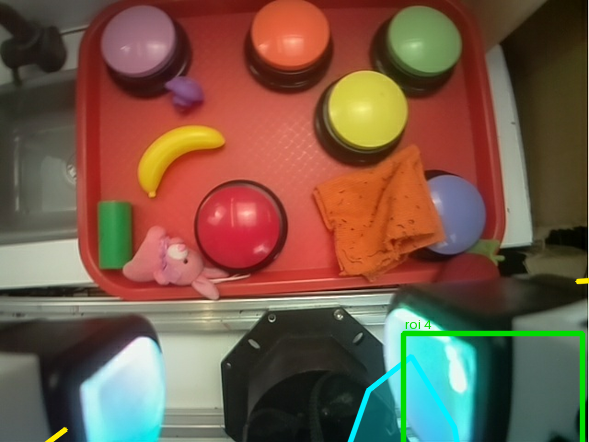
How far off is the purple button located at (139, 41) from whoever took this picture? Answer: Somewhere near 26.1 cm.
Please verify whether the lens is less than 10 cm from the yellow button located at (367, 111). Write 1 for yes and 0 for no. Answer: 0
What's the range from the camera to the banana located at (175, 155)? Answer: I'd estimate 27.3 cm.
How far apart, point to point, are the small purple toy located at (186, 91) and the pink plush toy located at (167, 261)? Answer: About 15.2 cm, straight-line.
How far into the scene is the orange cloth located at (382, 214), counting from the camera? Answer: Its depth is about 26.4 cm.
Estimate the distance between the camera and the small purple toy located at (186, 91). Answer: Roughly 26.7 cm.
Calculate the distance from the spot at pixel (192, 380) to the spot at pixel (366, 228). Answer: My estimate is 21.3 cm.
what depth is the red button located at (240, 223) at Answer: Around 25.7 cm.
